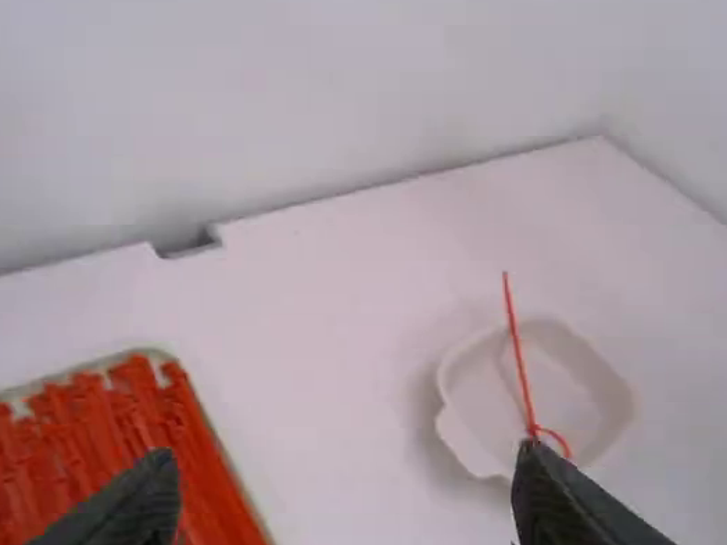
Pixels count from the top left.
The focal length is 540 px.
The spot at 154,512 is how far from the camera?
7.9 cm
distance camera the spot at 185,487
36.3 cm
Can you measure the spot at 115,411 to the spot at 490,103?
60.7 cm
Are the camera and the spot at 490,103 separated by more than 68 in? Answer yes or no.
No
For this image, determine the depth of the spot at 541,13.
68.3 cm
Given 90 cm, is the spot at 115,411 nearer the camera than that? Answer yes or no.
Yes
